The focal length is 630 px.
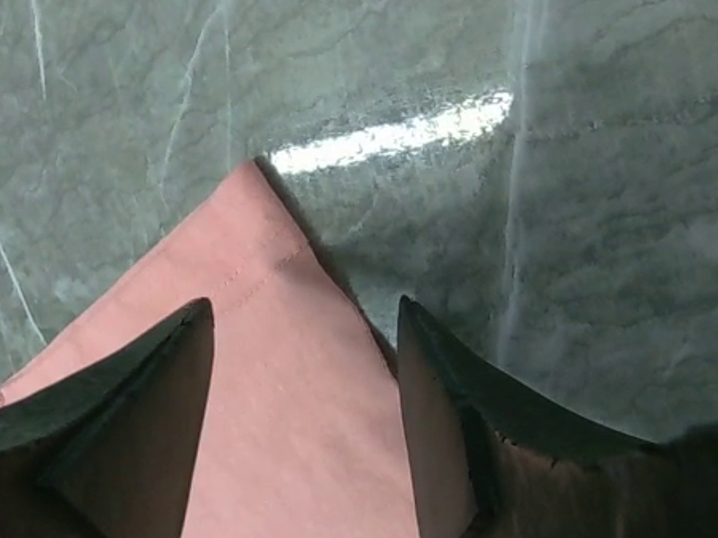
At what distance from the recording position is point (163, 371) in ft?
0.344

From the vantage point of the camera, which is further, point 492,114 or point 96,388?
point 492,114

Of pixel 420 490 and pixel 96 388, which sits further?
pixel 420 490

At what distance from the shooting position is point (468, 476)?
0.075 meters

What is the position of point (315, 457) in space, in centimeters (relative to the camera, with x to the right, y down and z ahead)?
(-1.3, 5.4, 18.3)

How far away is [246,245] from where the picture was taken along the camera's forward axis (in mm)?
170

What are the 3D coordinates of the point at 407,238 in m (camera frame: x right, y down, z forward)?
(0.011, -0.007, 0.146)

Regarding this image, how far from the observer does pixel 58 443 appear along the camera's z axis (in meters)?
0.068

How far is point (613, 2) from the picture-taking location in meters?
0.111

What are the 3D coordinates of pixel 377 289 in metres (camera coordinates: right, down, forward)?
(0.004, 0.005, 0.155)

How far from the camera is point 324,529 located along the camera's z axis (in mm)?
191

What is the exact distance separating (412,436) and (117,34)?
5.20 inches

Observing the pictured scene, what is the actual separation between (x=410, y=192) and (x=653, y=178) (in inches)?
1.94

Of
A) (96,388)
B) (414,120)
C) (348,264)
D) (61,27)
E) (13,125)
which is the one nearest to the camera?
(96,388)

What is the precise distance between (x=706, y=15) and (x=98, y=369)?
0.381ft

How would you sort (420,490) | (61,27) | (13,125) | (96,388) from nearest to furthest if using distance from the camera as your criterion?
(96,388), (420,490), (61,27), (13,125)

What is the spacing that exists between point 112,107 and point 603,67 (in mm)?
133

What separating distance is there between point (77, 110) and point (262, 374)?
3.85 inches

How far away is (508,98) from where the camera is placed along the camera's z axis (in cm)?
12.5

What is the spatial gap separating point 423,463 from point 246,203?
0.280 feet

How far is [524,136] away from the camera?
4.97 inches

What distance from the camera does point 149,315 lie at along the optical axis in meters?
0.199

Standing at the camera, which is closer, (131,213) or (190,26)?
(190,26)
